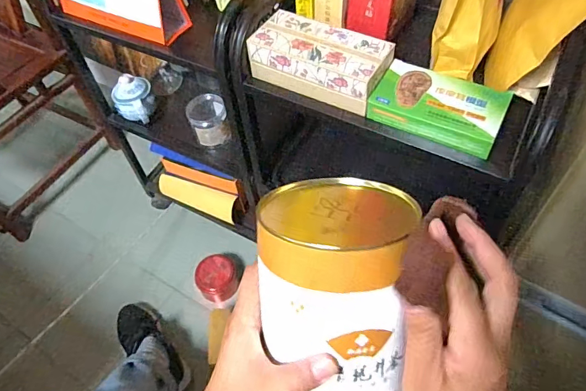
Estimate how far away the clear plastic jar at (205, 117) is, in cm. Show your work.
Edges: (200, 94), (217, 146)
True size ~ 12.2 cm
Apparent size = sqrt((217 - 200)**2 + (146 - 94)**2) = 55 px
Focal length ~ 440 px
Distance = focal length * true size / apparent size = 440 * 12.2 / 55 = 97.6 cm
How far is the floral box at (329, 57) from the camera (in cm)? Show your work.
Edges: (248, 38), (378, 83)
True size ~ 20.5 cm
Apparent size = sqrt((378 - 248)**2 + (83 - 38)**2) = 138 px
Distance = focal length * true size / apparent size = 440 * 20.5 / 138 = 65.4 cm
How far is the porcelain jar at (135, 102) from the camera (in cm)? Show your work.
Edges: (132, 75), (132, 121)
True size ~ 11.1 cm
Apparent size = 121 - 75 = 46 px
Distance = focal length * true size / apparent size = 440 * 11.1 / 46 = 106.2 cm
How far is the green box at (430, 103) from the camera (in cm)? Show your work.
Edges: (377, 83), (500, 127)
True size ~ 17.8 cm
Apparent size = sqrt((500 - 377)**2 + (127 - 83)**2) = 131 px
Distance = focal length * true size / apparent size = 440 * 17.8 / 131 = 59.8 cm
